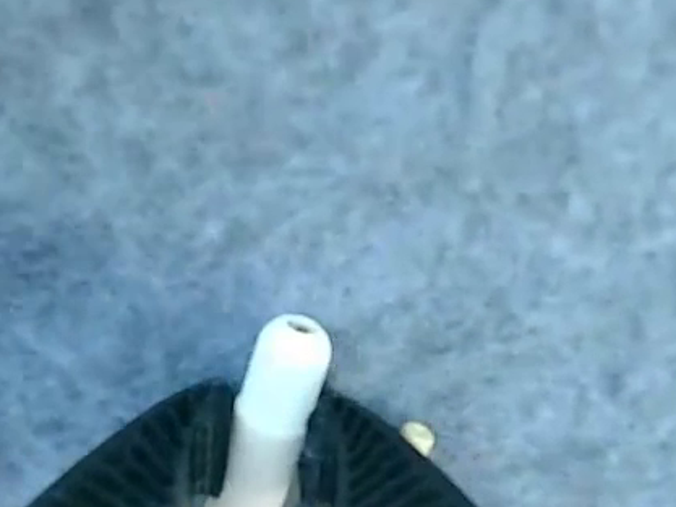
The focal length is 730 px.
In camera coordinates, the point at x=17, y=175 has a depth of 11.1 centimeters.
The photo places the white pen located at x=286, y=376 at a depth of 11.9 centimeters.
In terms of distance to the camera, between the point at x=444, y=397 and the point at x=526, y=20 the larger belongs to the point at x=444, y=397.
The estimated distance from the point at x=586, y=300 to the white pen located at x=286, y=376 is 5.0 centimeters.
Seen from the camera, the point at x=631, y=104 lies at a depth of 10.8 centimeters.
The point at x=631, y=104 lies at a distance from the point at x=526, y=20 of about 2.0 centimeters.
